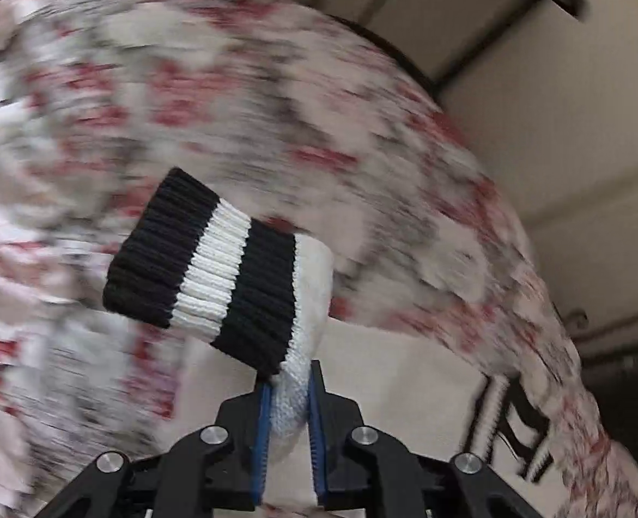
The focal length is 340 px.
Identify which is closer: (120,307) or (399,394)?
(120,307)

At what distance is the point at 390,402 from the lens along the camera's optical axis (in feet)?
0.843

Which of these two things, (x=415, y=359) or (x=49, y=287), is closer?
(x=49, y=287)

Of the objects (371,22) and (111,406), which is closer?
(111,406)

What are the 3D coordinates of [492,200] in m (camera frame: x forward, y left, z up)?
(0.379, -0.220, 0.077)

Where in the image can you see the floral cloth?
[75,95]

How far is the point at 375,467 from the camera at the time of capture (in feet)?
0.204

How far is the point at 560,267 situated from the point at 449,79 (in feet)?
1.840

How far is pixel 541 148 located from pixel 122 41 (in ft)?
2.658

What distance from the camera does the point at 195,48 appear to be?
21.4 centimetres

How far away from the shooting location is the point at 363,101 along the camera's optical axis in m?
0.307

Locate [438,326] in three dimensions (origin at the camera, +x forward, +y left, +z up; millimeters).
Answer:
(313, -120, -65)

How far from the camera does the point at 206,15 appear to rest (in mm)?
244

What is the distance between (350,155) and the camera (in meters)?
0.284

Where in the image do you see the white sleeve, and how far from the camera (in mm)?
(301,395), 103 mm

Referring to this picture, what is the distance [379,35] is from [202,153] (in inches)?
27.45

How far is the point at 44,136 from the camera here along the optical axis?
153 millimetres

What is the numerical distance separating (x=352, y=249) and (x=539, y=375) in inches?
13.11

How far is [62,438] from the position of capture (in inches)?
4.84
